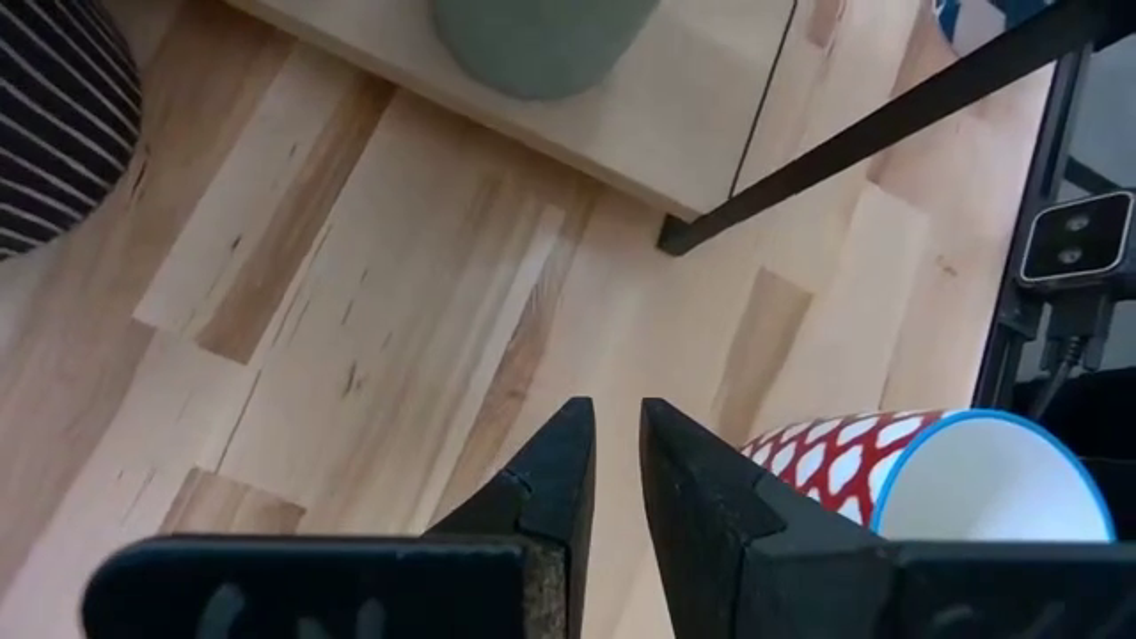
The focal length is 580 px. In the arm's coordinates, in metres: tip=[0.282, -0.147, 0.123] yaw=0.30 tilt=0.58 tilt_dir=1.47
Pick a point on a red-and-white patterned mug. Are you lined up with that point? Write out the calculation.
Red-and-white patterned mug: at (961, 476)
Where the gripper would land: (519, 427)
Gap right in the image ≈ 0.139 m
Gap up in the image ≈ -0.018 m
Image right, in the arm's axes = (cos(yaw), sin(yaw)) = (cos(0.30), sin(0.30)) = (0.955, 0.296)
Image up, in the arm's axes = (-sin(yaw), cos(yaw)) = (-0.296, 0.955)
Move = gap right × image right + gap up × image up = 0.139 × (0.955, 0.296) + (-0.018) × (-0.296, 0.955) = (0.138, 0.024) m
New position = tip + move = (0.282, -0.147) + (0.138, 0.024) = (0.420, -0.123) m
Length of the move = √(0.138² + 0.024²) = 0.140 m
Lined up (within 0.02 m)? 0.140 ≥ 0.02, so no
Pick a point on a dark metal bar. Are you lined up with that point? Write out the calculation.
Dark metal bar: at (861, 139)
Where the gripper would land: (519, 427)
Gap right in the image ≈ 0.067 m
Gap up in the image ≈ 0.070 m
Image right, in the arm's axes = (cos(yaw), sin(yaw)) = (cos(0.30), sin(0.30)) = (0.955, 0.296)
Image up, in the arm's axes = (-sin(yaw), cos(yaw)) = (-0.296, 0.955)
Move = gap right × image right + gap up × image up = 0.067 × (0.955, 0.296) + 0.070 × (-0.296, 0.955) = (0.043, 0.087) m
New position = tip + move = (0.282, -0.147) + (0.043, 0.087) = (0.325, -0.060) m
Length of the move = √(0.043² + 0.087²) = 0.097 m
Lined up (within 0.02 m)? 0.097 ≥ 0.02, so no
